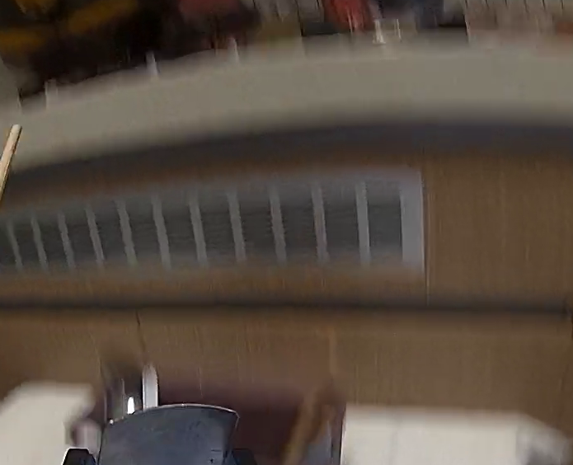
**Question:** Which is farther out, the spot at pixel (435, 79) or the spot at pixel (114, 265)?
A. the spot at pixel (435, 79)
B. the spot at pixel (114, 265)
**Answer:** B

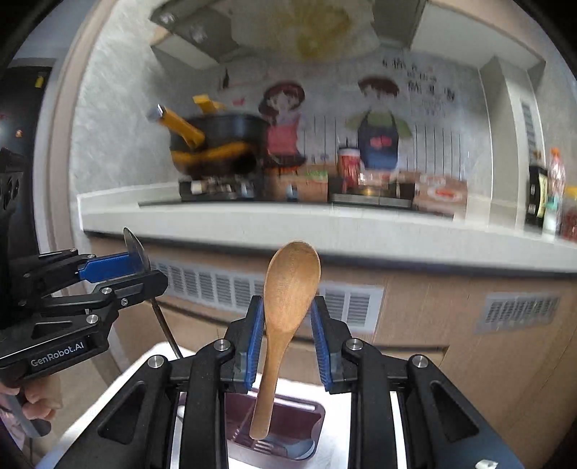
**Question:** Which is farther out, the spot at pixel (195, 261) or the spot at pixel (236, 184)?
A. the spot at pixel (236, 184)
B. the spot at pixel (195, 261)
**Answer:** A

